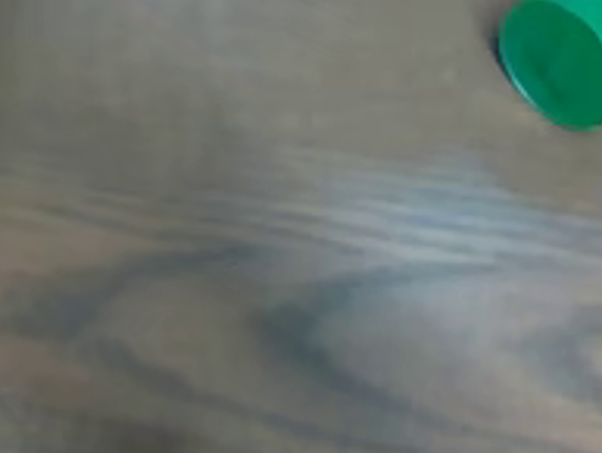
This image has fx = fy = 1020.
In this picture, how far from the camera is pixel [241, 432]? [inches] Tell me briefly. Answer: Along the camera's viewing axis, pixel [241, 432] is 15.5 in out.
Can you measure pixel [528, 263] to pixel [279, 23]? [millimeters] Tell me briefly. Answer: From pixel [528, 263] to pixel [279, 23] it is 161 mm.
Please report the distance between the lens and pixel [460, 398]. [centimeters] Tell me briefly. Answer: Looking through the camera, pixel [460, 398] is about 40.9 cm away.
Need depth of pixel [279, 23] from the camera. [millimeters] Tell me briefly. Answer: Relative to the camera, pixel [279, 23] sits at a depth of 480 mm.
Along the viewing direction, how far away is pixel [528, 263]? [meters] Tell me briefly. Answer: From the lens, pixel [528, 263] is about 0.439 m away.
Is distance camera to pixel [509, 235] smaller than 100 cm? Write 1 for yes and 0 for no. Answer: 1
